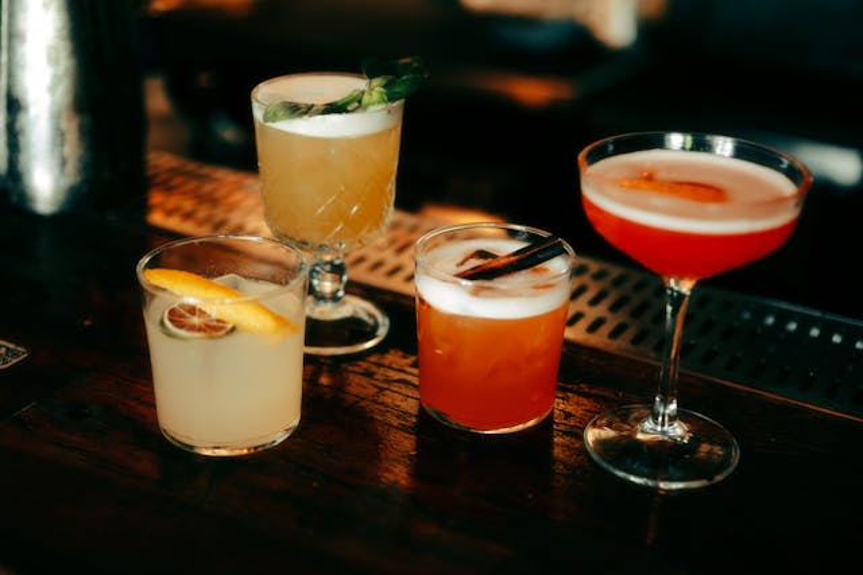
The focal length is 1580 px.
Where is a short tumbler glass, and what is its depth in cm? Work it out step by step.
Position in the image: (225, 340)
Endpoints: (220, 237), (231, 453)
Size in pixels = sqrt((231 - 220)**2 + (453 - 237)**2) = 216 px
True size ~ 9.7 cm
Distance = focal length * true size / size in pixels = 1580 * 9.7 / 216 = 71.0 cm
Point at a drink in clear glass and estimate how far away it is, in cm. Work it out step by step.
Position in the image: (329, 194)
Endpoints: (316, 73), (345, 353)
Size in pixels = sqrt((345 - 316)**2 + (353 - 73)**2) = 281 px
True size ~ 14.7 cm
Distance = focal length * true size / size in pixels = 1580 * 14.7 / 281 = 82.7 cm
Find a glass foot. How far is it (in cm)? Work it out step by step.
Position in the image: (660, 450)
Endpoints: (584, 438), (738, 459)
Size in pixels = sqrt((738 - 584)**2 + (459 - 438)**2) = 155 px
True size ~ 7.1 cm
Distance = focal length * true size / size in pixels = 1580 * 7.1 / 155 = 72.4 cm
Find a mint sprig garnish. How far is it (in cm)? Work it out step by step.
Position in the image: (362, 97)
Endpoints: (264, 121), (425, 69)
Size in pixels = sqrt((425 - 264)**2 + (121 - 69)**2) = 169 px
True size ~ 8.4 cm
Distance = focal length * true size / size in pixels = 1580 * 8.4 / 169 = 78.5 cm
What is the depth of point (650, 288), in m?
0.913
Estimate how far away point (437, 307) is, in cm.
72.6
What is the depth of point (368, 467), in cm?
70.2
